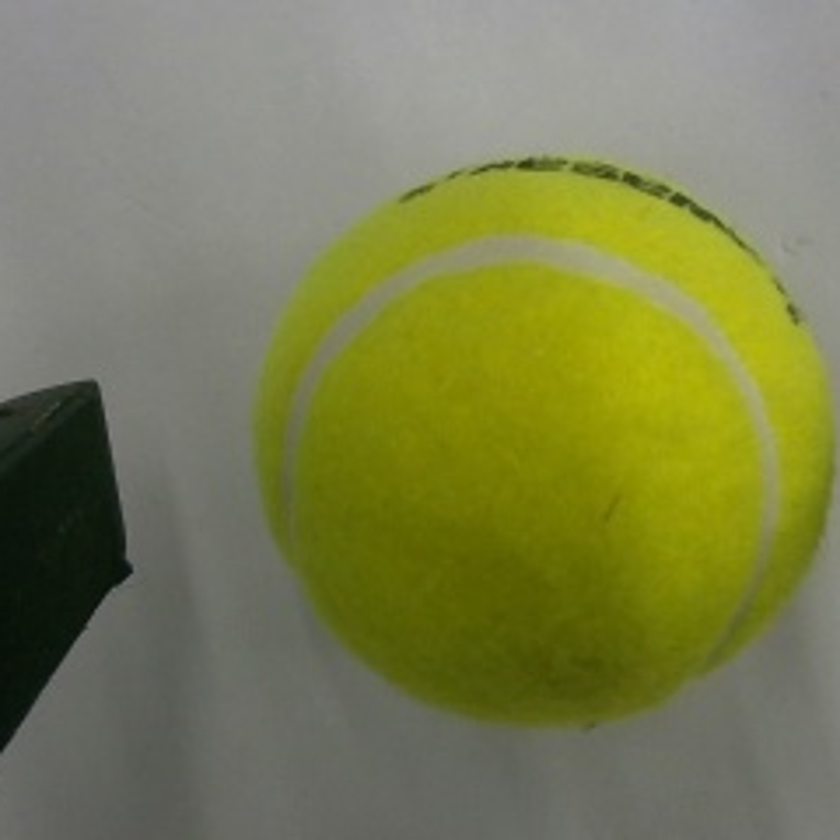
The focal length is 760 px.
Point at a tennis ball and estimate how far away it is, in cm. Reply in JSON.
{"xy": [547, 411], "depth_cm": 6.4}
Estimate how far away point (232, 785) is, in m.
0.132
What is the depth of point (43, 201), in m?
0.131
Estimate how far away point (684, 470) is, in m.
0.064
